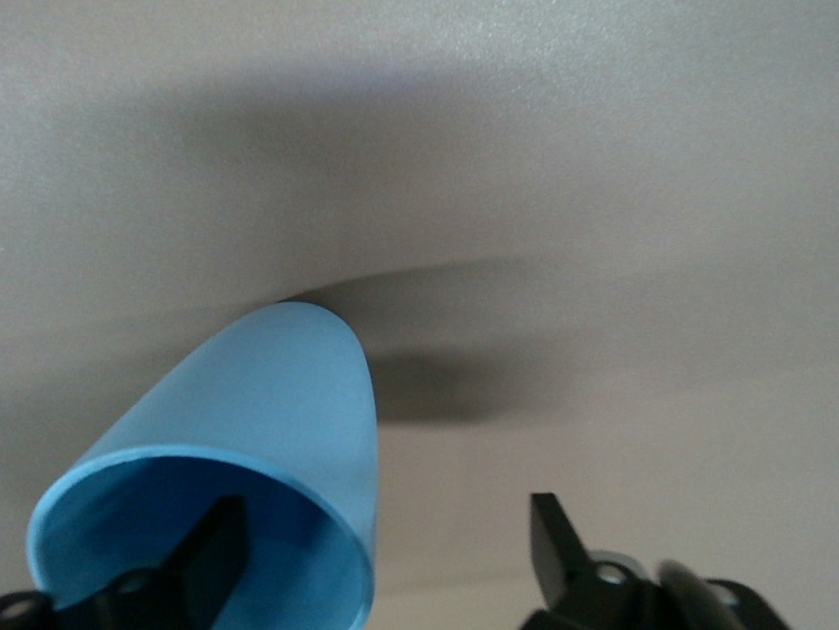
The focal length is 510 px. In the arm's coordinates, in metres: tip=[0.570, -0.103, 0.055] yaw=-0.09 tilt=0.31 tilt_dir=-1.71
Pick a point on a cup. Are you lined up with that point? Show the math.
Cup: at (262, 407)
Spot straight below the gripper: (398, 397)
Error right in the picture ≈ -0.029 m
Error up in the picture ≈ 0.050 m
Picture right, in the arm's axes = (cos(yaw), sin(yaw)) = (cos(-0.09), sin(-0.09)) = (0.996, -0.090)
Picture up, in the arm's axes = (-sin(yaw), cos(yaw)) = (0.090, 0.996)
Move = error right * picture right + error up * picture up = -0.029 * (0.996, -0.090) + 0.050 * (0.090, 0.996) = (-0.024, 0.052) m
Target = tip + move = (0.570, -0.103) + (-0.024, 0.052) = (0.546, -0.051) m
Length of the move = sqrt((-0.024)^2 + 0.052^2) = 0.057 m
Lined up (within 0.02 m)? 0.057 >= 0.02, so no
